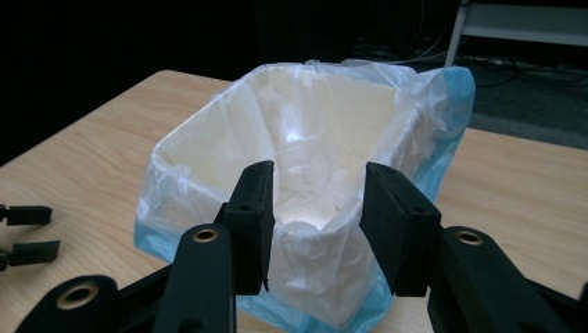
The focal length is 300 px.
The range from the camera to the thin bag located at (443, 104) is 0.211 meters.
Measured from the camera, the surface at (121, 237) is 0.349 meters away.
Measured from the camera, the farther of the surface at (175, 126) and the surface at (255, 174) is the surface at (175, 126).
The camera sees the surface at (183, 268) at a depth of 0.059 meters.
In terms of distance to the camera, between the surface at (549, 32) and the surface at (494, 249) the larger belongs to the surface at (549, 32).
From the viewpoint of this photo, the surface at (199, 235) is 0.071 meters away.
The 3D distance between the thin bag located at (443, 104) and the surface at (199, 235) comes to 0.198 meters.
